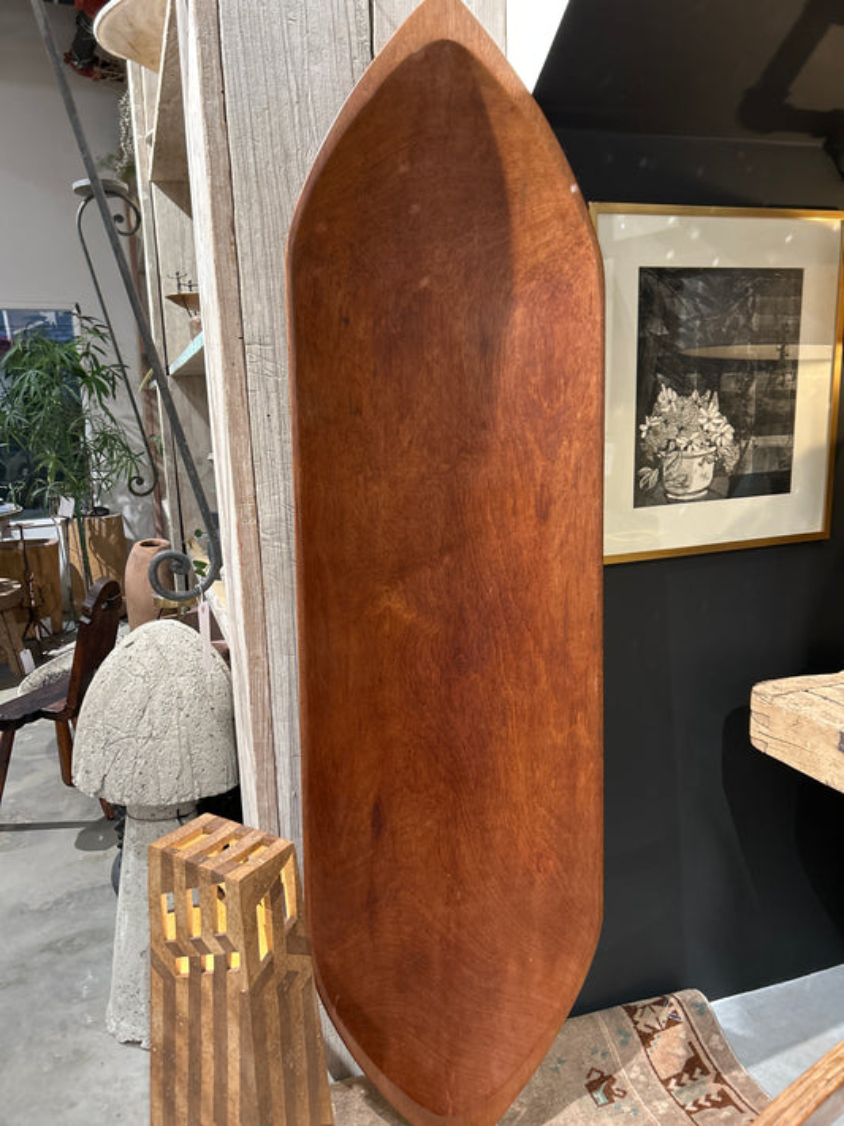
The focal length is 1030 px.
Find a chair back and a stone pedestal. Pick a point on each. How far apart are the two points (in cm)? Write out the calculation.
Chair back: at (94, 637), depth ≈ 298.7 cm
Stone pedestal: at (138, 922), depth ≈ 226.8 cm
Offset in the image plane ≈ 66.1 cm
Depth offset = 298.7 - 226.8 = 71.9 cm
Total distance = sqrt(offset in the image plane^2 + depth offset^2) = sqrt(66.1^2 + 71.9^2) = 97.7 cm
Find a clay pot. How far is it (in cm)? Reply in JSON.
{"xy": [141, 582], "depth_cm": 279.9}
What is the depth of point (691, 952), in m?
2.070
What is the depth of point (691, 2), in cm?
156.1
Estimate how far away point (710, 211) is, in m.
1.804
